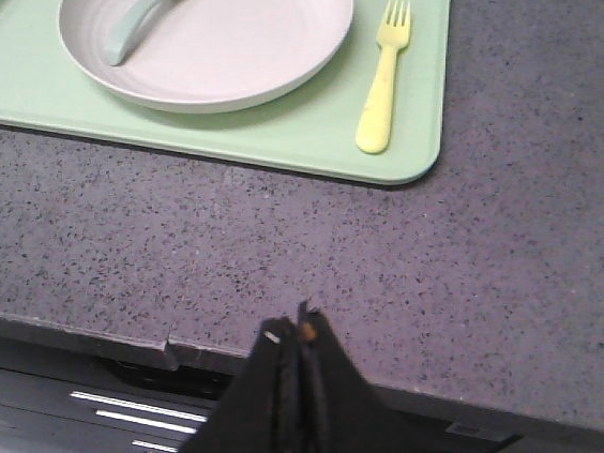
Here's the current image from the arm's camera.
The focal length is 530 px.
Comparing the point at (159, 28) and the point at (453, 406), the more distant object is the point at (159, 28).
The camera sees the point at (452, 26) at a depth of 43.5cm.
By my estimate, the point at (165, 277) is 30.8cm from the camera.
